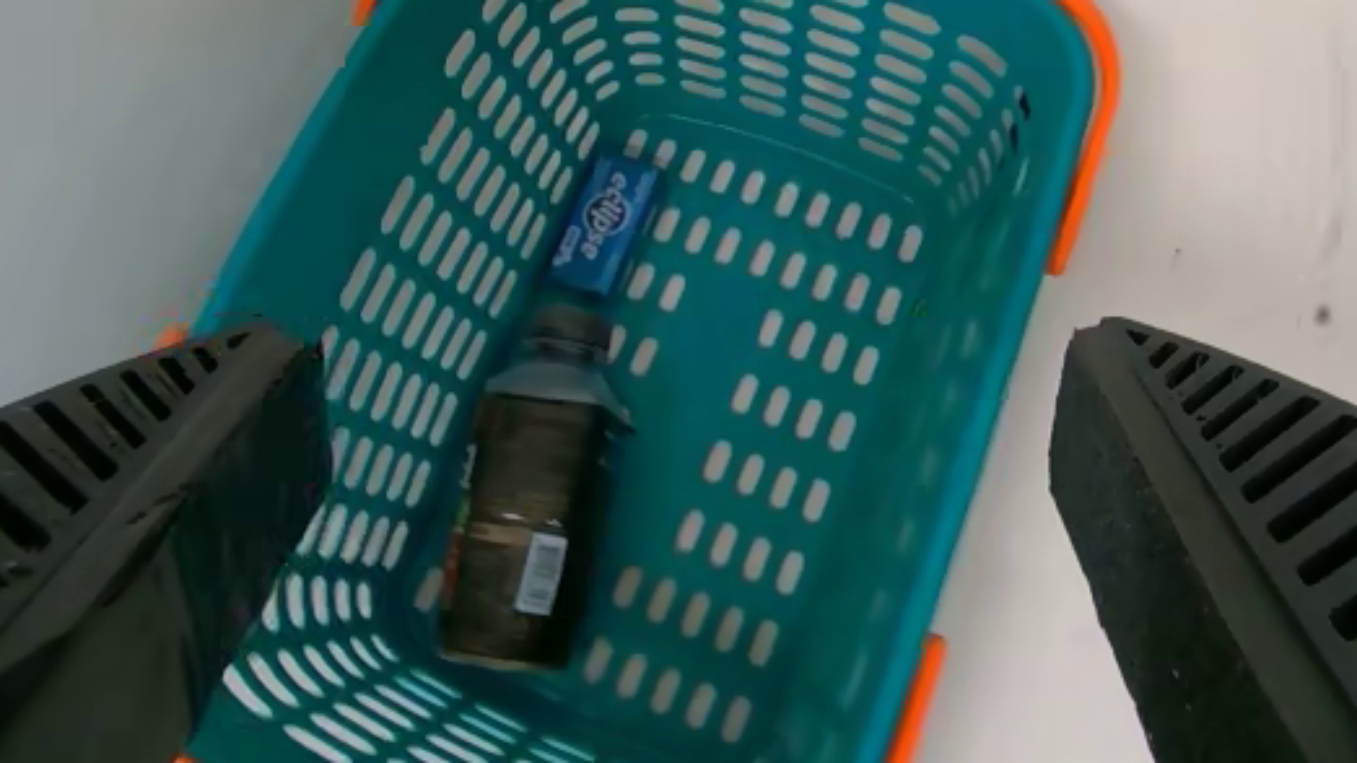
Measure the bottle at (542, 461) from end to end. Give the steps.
True size ≈ 16.6 cm
Endpoints: (490, 665), (581, 311)
Size in the image = √((581 - 490)² + (665 - 311)²) = 366 px
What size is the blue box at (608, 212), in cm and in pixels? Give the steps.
True size ≈ 7.6 cm
Endpoints: (579, 288), (630, 158)
Size in the image = √((630 - 579)² + (288 - 158)²) = 140 px
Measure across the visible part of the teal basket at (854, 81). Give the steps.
True size ≈ 25.3 cm
Endpoints: (234, 253), (964, 509)
Size in the image = √((964 - 234)² + (509 - 253)²) = 774 px
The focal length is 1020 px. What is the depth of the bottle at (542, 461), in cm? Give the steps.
Distance = focal length · true size / size in the image = 1020 · 16.6 / 366 = 46.3 cm
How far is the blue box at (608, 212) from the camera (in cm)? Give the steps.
Distance = focal length · true size / size in the image = 1020 · 7.6 / 140 = 55.4 cm
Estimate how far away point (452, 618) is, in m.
0.44
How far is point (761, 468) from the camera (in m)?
0.52
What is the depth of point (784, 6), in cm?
46.7
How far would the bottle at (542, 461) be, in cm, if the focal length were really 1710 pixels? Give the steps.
Distance = focal length · true size / size in the image = 1710 · 16.6 / 366 = 77.6 cm
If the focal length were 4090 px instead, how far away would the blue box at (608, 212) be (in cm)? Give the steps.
Distance = focal length · true size / size in the image = 4090 · 7.6 / 140 = 222.0 cm
